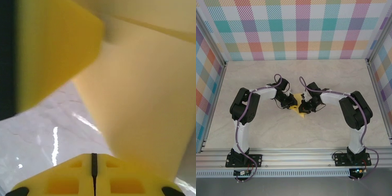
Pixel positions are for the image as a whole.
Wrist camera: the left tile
The paper near (162, 92) is located 44 millimetres from the end effector's fingertips.
